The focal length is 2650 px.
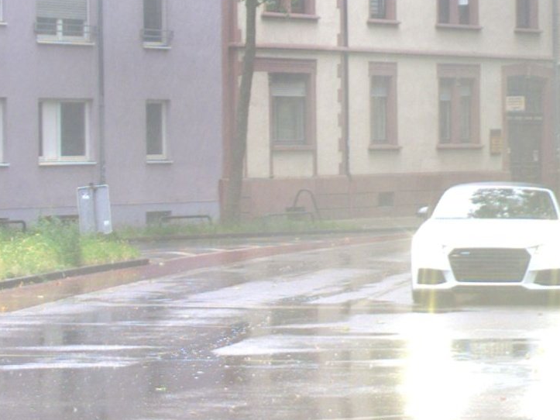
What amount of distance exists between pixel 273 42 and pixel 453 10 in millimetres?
14444

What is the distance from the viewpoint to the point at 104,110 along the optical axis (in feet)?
200

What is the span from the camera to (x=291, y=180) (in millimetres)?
66224

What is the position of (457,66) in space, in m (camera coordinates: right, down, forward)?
(4.89, -3.93, 72.93)

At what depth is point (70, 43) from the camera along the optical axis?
2344 inches

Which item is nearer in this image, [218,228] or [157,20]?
[218,228]

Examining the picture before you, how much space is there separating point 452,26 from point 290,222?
14291 millimetres

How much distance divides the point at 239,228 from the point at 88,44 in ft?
18.5

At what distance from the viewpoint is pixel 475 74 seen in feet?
242

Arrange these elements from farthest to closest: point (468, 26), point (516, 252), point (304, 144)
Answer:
point (468, 26), point (304, 144), point (516, 252)

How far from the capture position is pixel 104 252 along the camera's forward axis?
38.1 meters

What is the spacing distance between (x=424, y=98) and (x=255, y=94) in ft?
25.6

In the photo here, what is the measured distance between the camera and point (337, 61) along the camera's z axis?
67841 mm

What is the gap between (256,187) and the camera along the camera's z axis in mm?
59902

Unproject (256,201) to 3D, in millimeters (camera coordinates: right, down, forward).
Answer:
(-531, -177, 59902)

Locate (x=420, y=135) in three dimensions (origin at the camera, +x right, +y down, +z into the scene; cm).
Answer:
(379, -198, 7136)

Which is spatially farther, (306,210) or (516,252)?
(306,210)

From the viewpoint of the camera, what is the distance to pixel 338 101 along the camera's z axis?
67.9m

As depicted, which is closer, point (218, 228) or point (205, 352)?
point (218, 228)

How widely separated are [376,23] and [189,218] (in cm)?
1408

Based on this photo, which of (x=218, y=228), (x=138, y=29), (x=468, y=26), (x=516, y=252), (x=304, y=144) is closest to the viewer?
(x=516, y=252)

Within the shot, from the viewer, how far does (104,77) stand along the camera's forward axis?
6047cm

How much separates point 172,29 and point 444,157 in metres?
12.2
